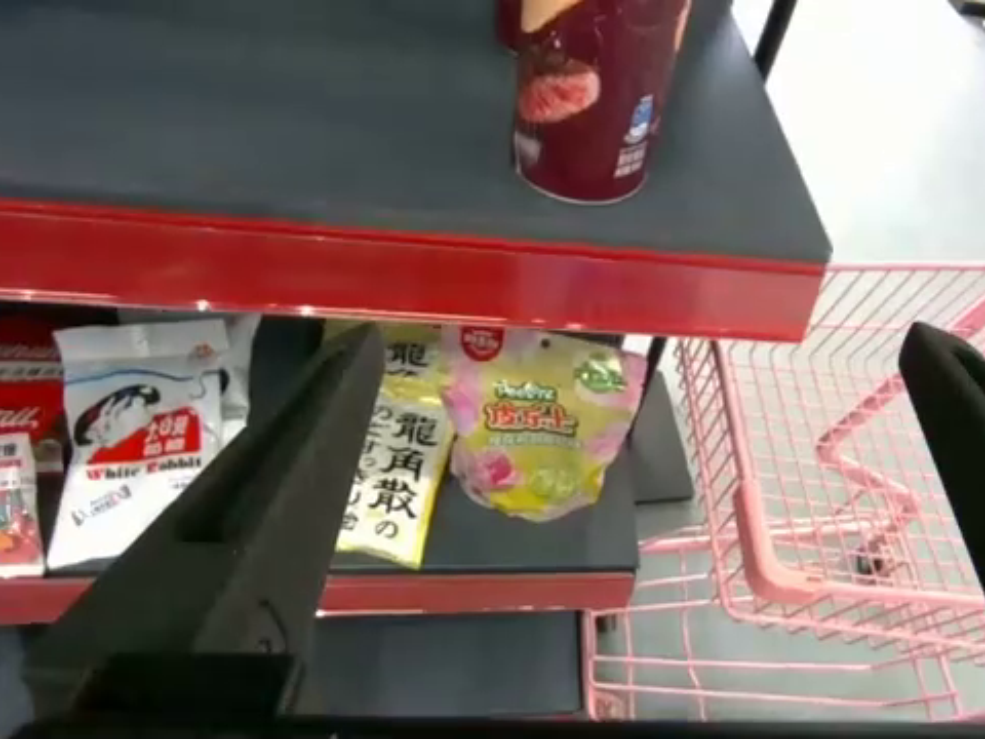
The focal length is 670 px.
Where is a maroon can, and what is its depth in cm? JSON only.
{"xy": [600, 44], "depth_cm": 24.8}
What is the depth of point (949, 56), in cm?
291.3
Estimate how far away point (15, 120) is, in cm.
27.9
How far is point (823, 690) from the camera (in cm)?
113.3
